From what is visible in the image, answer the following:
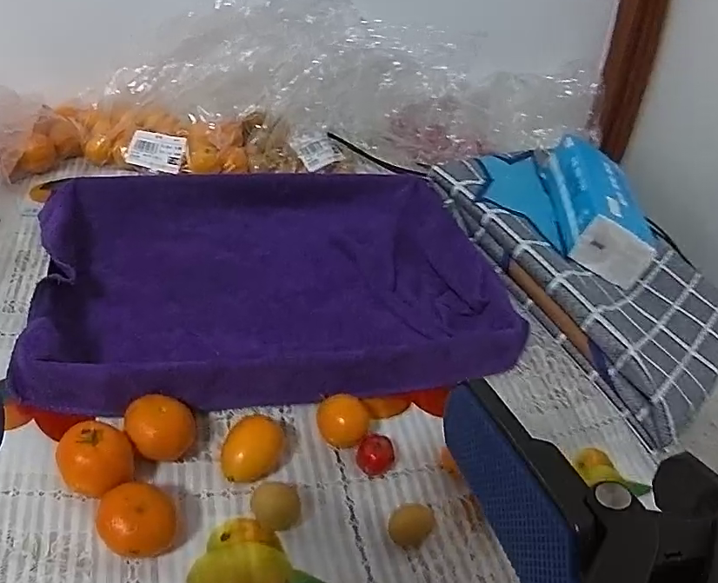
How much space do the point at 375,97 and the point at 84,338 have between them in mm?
413

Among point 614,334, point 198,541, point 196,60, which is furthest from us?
point 196,60

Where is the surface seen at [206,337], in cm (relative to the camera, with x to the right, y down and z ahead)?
(-10.3, 3.3, 35.4)

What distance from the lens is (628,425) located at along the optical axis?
383 millimetres

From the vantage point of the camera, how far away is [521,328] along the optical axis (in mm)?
383

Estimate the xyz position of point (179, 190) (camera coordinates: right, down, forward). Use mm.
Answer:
(-152, -86, 432)

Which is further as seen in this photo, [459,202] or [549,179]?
[549,179]

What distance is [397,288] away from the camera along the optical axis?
43.4cm

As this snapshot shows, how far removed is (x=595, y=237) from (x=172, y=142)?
412mm

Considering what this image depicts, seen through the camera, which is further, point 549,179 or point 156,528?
point 549,179

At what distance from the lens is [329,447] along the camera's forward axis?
0.322m

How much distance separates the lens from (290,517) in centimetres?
26.7

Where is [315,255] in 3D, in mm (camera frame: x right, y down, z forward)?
(-36, -29, 443)

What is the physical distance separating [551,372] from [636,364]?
0.072 meters

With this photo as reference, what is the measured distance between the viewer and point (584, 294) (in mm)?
410

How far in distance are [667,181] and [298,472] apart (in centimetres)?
67.4

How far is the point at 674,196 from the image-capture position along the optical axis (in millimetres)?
679

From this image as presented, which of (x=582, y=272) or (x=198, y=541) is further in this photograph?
(x=582, y=272)

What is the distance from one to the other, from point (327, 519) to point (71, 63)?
515mm

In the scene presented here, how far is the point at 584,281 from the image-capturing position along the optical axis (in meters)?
0.443

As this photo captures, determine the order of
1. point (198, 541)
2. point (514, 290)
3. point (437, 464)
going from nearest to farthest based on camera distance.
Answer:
1. point (198, 541)
2. point (437, 464)
3. point (514, 290)

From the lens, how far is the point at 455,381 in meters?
0.377

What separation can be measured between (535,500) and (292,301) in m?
0.325
